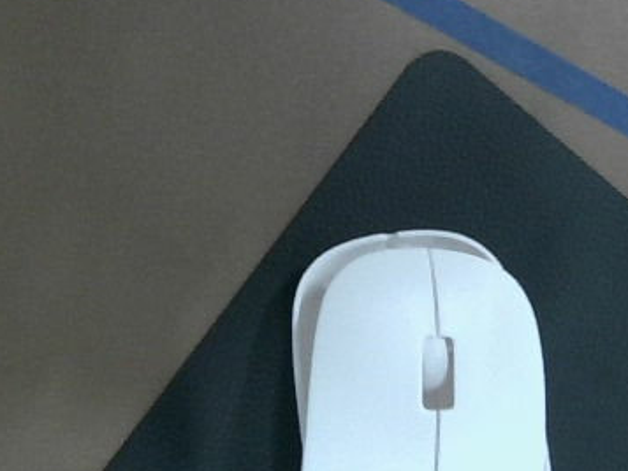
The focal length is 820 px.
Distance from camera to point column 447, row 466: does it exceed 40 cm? no
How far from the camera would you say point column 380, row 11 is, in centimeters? approx. 19.7 cm
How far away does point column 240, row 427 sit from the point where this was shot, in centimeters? approx. 19.5 cm
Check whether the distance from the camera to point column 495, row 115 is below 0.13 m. no
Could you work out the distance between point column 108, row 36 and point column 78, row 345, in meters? approx. 0.070 m
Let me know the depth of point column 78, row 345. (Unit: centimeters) approx. 19.0 cm
